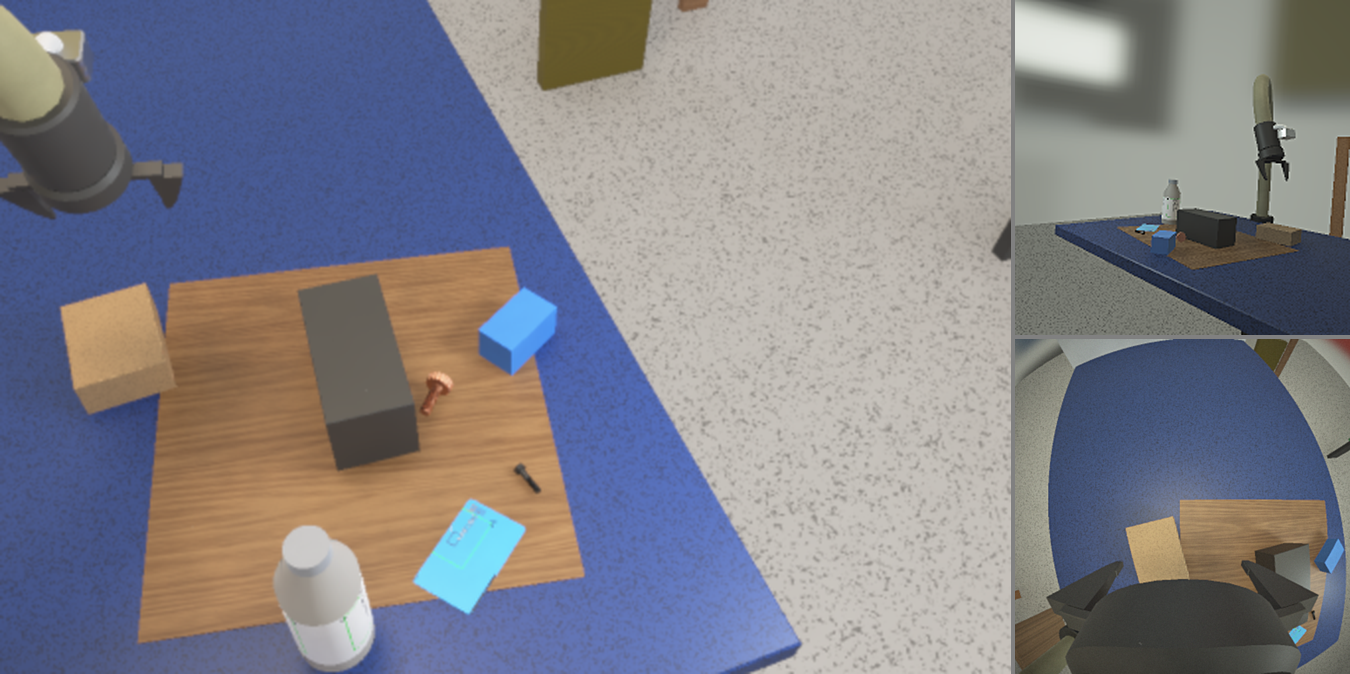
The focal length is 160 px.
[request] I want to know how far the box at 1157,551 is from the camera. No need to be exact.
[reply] 9 in
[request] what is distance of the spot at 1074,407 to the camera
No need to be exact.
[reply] 13 in
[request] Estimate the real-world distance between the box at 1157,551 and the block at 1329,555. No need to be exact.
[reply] 14 in
